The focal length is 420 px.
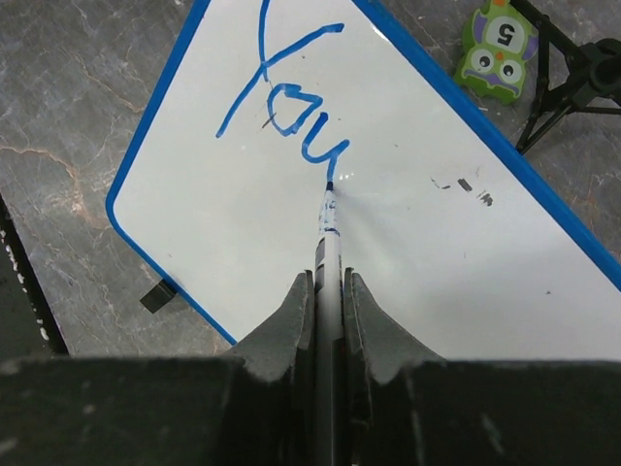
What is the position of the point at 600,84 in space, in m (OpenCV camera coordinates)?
(0.178, -0.091, 0.246)

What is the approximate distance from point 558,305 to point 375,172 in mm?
95

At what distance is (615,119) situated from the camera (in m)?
0.321

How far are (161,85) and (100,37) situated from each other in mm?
139

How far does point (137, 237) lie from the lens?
0.270m

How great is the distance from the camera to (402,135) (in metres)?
0.164

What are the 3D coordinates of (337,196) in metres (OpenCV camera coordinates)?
(0.012, -0.017, 0.191)

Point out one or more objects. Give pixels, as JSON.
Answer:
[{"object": "marker", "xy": [326, 238]}]

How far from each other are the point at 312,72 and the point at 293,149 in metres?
0.035

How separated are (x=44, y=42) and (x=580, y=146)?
1.328 ft

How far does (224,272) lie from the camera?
0.818 feet

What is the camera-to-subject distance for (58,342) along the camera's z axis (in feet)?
0.983

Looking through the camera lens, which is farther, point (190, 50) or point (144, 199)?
point (144, 199)

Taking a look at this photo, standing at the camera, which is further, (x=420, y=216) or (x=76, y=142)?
(x=76, y=142)

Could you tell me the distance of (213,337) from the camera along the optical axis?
0.999ft

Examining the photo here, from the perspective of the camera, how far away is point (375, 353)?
77 mm

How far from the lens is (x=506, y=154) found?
0.493 ft

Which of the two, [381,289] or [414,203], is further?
[381,289]
